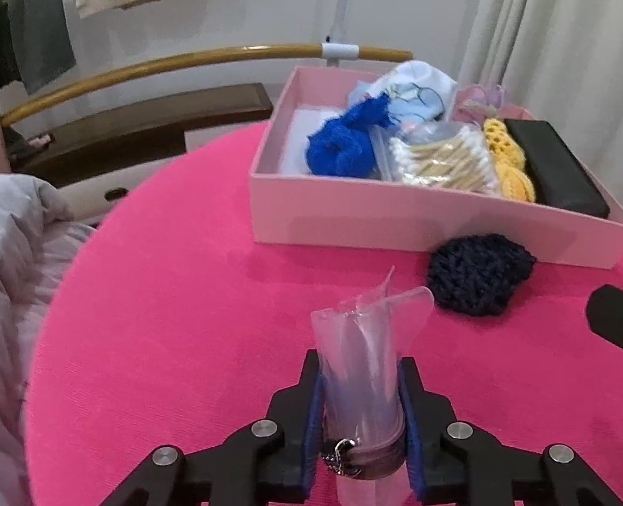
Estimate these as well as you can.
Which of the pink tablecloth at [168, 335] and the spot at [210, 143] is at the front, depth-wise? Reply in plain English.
Closer: the pink tablecloth at [168, 335]
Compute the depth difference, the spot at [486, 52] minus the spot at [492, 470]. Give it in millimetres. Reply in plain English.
Around 1212 millimeters deeper.
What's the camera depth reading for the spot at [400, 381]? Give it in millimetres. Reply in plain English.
It's 95 millimeters away.
